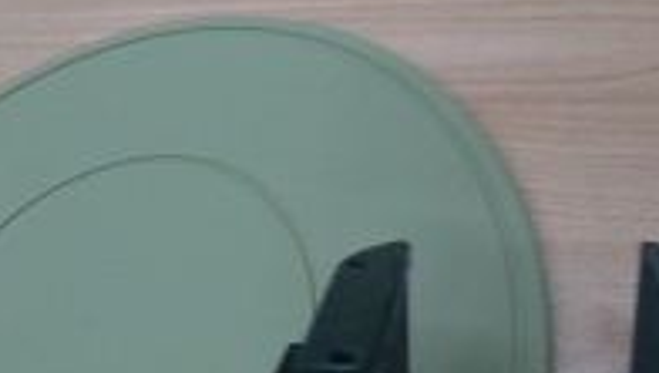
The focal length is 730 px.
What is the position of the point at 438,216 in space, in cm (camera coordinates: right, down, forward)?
(2.0, 0.5, 13.1)

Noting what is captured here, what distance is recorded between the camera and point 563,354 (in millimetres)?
114

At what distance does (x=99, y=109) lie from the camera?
17.4 cm

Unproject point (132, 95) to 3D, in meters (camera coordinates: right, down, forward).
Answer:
(-0.042, -0.019, 0.173)

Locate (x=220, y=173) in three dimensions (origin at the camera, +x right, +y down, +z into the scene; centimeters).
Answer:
(-2.1, -0.2, 15.2)

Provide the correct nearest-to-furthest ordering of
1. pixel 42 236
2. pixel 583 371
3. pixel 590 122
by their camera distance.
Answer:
1. pixel 583 371
2. pixel 590 122
3. pixel 42 236

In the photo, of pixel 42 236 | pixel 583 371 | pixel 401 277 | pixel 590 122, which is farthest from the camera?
pixel 42 236

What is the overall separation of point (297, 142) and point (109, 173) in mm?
41

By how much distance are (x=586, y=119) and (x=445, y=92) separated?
3.0 centimetres

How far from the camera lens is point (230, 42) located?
0.563 feet

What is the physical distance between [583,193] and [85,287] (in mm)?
96

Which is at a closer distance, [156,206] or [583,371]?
[583,371]

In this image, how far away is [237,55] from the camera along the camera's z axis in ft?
0.55

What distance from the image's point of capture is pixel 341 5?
6.83 inches

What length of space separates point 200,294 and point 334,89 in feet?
0.16

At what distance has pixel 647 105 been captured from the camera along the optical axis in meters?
0.13

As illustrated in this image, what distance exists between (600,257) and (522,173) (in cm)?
2.3

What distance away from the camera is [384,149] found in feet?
0.47

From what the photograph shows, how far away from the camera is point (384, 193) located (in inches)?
5.41

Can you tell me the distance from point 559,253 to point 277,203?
5.4 cm

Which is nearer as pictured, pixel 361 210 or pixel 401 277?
pixel 401 277

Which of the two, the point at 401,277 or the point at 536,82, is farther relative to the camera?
the point at 536,82

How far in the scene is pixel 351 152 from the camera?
14.5 centimetres
